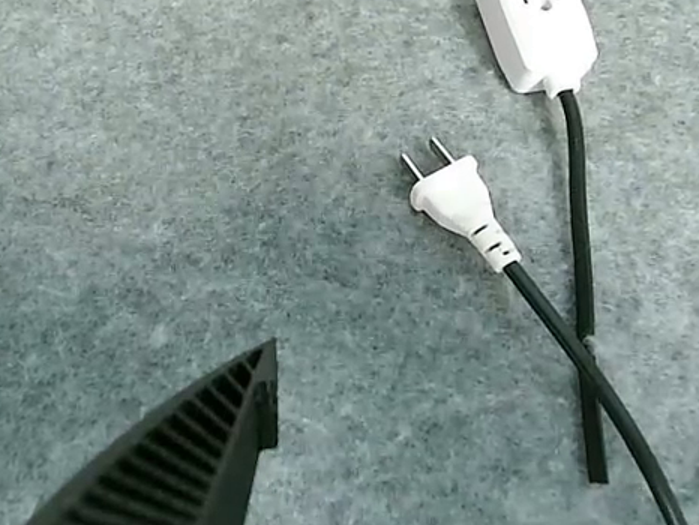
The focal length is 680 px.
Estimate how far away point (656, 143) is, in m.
0.242
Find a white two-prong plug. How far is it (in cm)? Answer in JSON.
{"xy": [452, 189], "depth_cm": 21.8}
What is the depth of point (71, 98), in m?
0.243
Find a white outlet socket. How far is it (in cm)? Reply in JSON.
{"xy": [534, 20], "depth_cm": 23.8}
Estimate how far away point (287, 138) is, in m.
0.238
